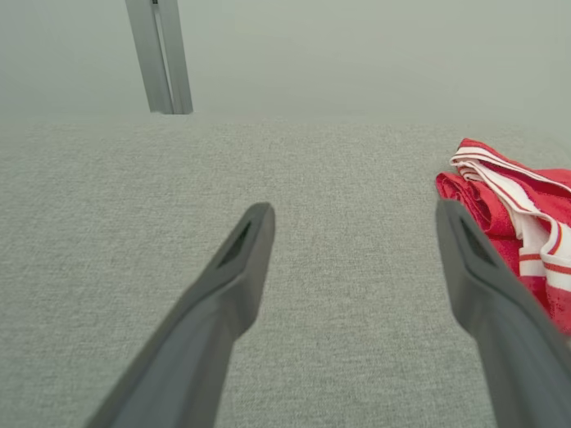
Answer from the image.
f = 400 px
Question: What depth would a depth sensor at the camera report for the spot at pixel <102, 150>?
Answer: The spot at pixel <102, 150> sits about 363 mm away.

Question: Which is the closer of the two, the spot at pixel <165, 272> or the spot at pixel <527, 23>?
Answer: The spot at pixel <165, 272> is closer to the camera.

Question: Which one is farther, camera-wise: the spot at pixel <24, 376> or the spot at pixel <282, 55>?
Answer: The spot at pixel <282, 55> is more distant.

